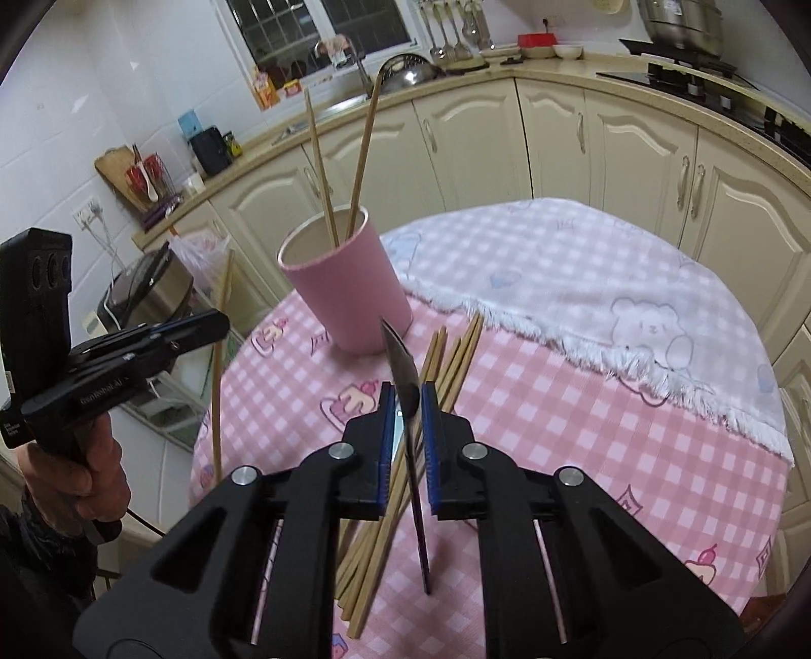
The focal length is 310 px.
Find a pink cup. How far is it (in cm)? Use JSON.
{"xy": [350, 287], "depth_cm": 22.6}
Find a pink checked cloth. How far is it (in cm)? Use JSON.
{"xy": [547, 406], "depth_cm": 19.7}
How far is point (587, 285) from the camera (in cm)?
25.0
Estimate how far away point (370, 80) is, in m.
1.192
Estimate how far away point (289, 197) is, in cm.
108.4
